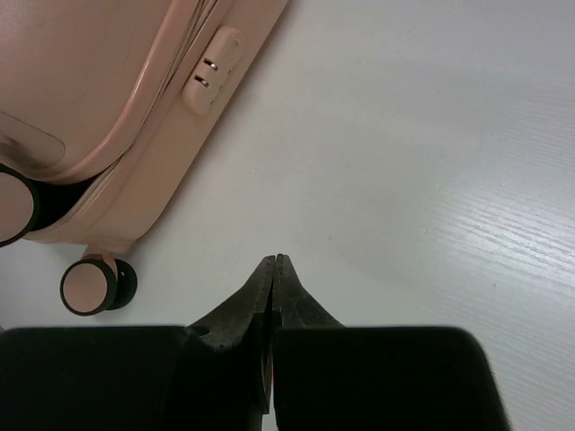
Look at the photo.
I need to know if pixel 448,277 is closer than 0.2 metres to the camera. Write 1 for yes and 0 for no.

0

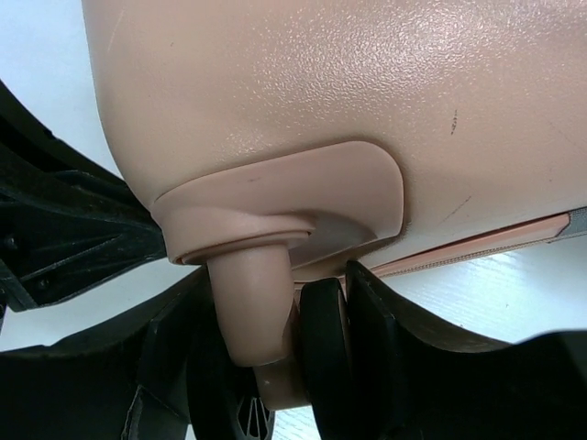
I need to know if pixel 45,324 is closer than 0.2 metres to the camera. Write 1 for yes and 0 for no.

0

